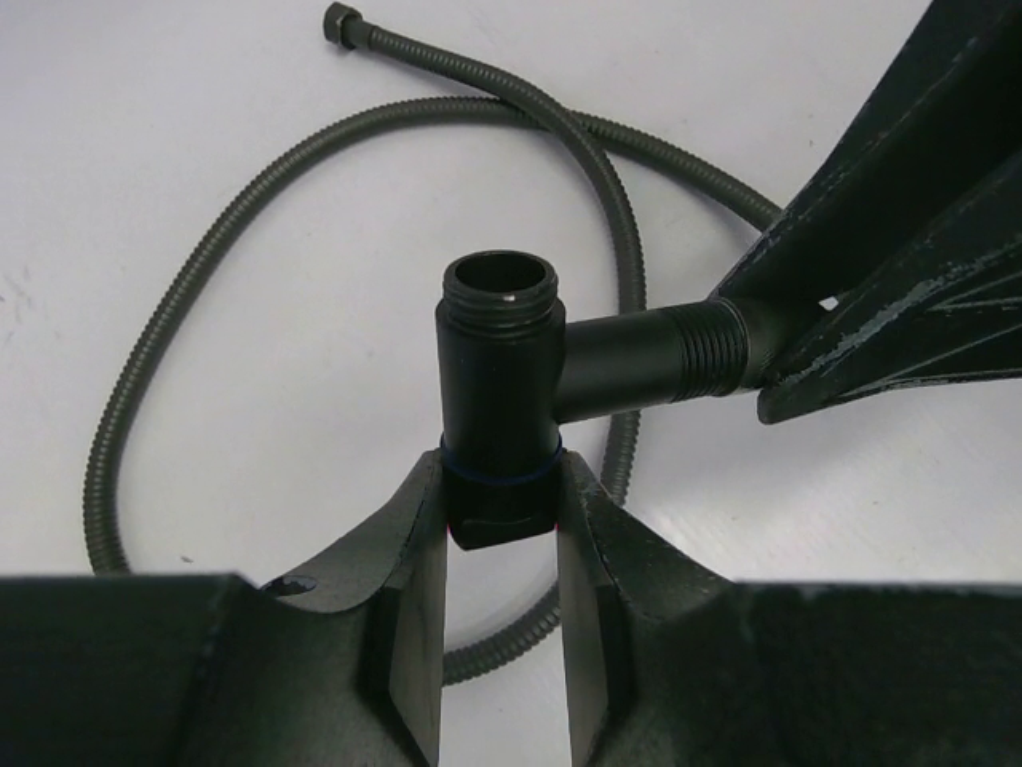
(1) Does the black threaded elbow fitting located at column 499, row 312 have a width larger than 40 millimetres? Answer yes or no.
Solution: No
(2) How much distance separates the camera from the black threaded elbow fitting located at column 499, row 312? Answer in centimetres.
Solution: About 10.6 centimetres
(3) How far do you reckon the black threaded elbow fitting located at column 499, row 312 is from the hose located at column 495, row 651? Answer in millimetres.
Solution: About 199 millimetres
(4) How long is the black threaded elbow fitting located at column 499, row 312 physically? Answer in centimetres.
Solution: About 5.9 centimetres
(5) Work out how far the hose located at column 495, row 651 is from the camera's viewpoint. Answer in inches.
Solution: About 10.4 inches
